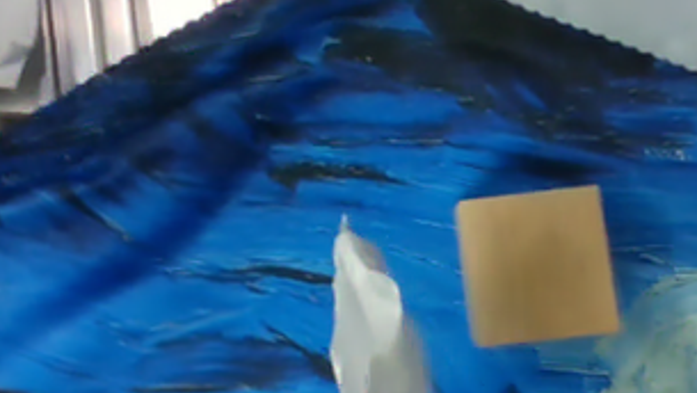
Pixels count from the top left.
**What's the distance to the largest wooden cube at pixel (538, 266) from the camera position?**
0.412 m

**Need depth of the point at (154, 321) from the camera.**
0.471 m

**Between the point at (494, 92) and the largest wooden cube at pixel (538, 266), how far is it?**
0.096 m

